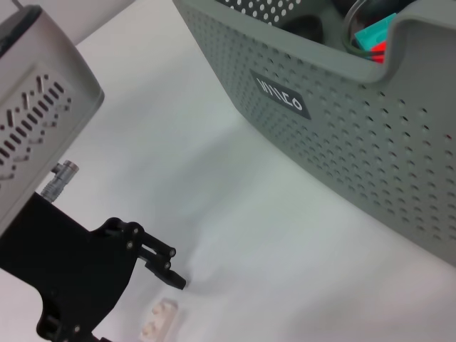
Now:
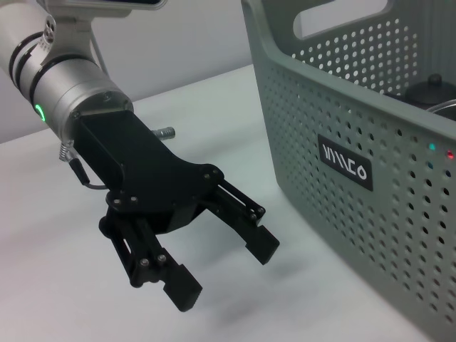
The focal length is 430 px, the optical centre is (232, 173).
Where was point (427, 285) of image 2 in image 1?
[378, 193]
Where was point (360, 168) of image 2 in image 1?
[295, 100]
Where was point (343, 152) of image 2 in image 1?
[276, 85]
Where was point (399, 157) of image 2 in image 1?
[323, 91]
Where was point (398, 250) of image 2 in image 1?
[348, 167]
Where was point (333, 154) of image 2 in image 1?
[268, 87]
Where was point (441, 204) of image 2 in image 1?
[369, 129]
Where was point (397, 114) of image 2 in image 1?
[306, 58]
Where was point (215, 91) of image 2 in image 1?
[151, 12]
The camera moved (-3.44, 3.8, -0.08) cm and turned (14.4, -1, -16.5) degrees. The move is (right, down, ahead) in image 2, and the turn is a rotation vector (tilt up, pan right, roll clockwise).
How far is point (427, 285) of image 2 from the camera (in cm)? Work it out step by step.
Match in image 1: (378, 193)
Lens distortion: small
Corrected for the turn = (378, 193) rotated by (-14.4, 1, 16.5) degrees = (366, 349)
Disparity in y = 349 - 285 = 64 px
Pixels from centre = 349 - 173 = 176 px
Depth = (focal length * move down - pixels from centre * move ahead) / disparity = (430 * 3.8 - 176 * (-0.08)) / 64 = (1634 - (-14.08)) / 64 = 1648.08 / 64 = 25.8 cm
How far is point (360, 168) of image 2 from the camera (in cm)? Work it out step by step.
Match in image 1: (295, 100)
Lens distortion: small
Corrected for the turn = (295, 100) rotated by (-14.4, 1, 16.5) degrees = (305, 229)
Disparity in y = 229 - 168 = 61 px
Pixels from centre = 229 - 173 = 56 px
Depth = (focal length * move down - pixels from centre * move ahead) / disparity = (430 * 3.8 - 56 * (-0.08)) / 61 = (1634 - (-4.48)) / 61 = 1638.48 / 61 = 26.9 cm
